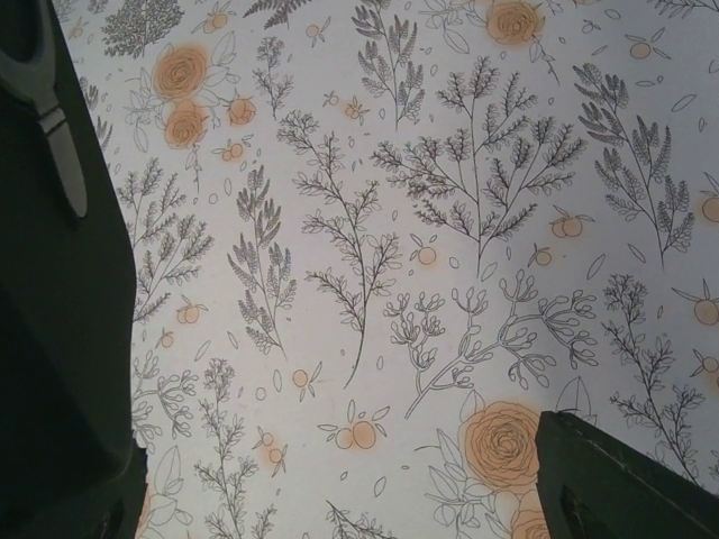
Q1. Can you tell how far the spot at pixel (32, 181) is from the camera?
A1. 6.1 centimetres or so.

Q2. I want to know how far the spot at pixel (470, 182) is from the spot at pixel (320, 343).
A2. Close to 11.3 centimetres.

Q3. Any idea how far the spot at pixel (235, 309) is from the spot at pixel (600, 29)?
A3. Just about 24.2 centimetres.

Q4. Could you check which is nearer to the camera, the spot at pixel (445, 340) or the spot at pixel (16, 258)?
A4. The closer one is the spot at pixel (16, 258).

Q5. the depth at the spot at pixel (470, 182)?
A5. I'd say 25.1 centimetres.

Q6. What is the distance between the camera and the spot at pixel (235, 309)?
A6. I'd say 26.1 centimetres.

Q7. Work out how far the spot at pixel (320, 343) is from the camera's viewpoint.
A7. Roughly 24.7 centimetres from the viewpoint.

